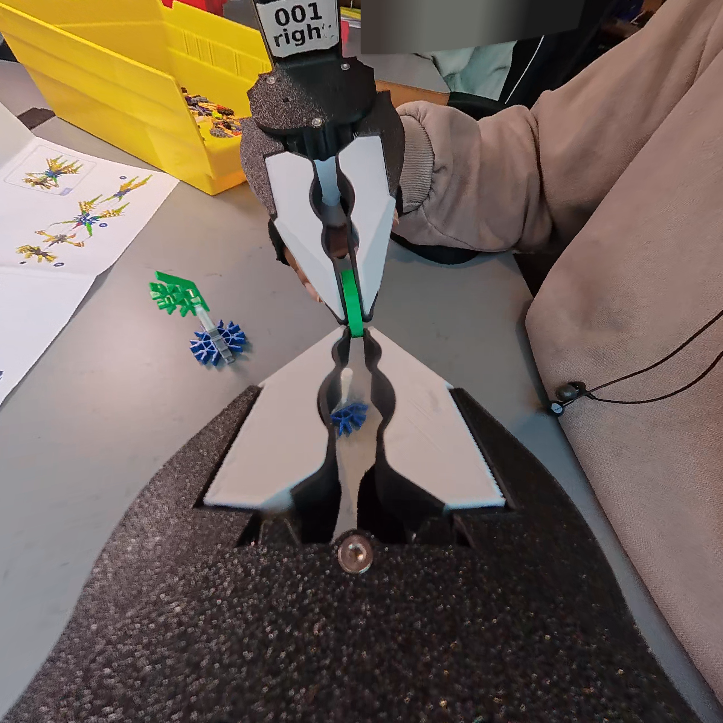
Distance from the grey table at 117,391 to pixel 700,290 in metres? About 0.360m.
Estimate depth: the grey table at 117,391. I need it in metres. About 0.197m.
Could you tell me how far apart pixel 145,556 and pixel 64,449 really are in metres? About 0.176m.
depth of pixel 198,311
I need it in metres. About 0.191m.
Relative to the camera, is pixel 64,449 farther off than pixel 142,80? No.
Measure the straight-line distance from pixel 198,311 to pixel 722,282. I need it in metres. About 0.303m.
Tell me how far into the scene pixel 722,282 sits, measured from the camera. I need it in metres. About 0.168m.
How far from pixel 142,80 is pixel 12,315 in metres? About 0.227m.
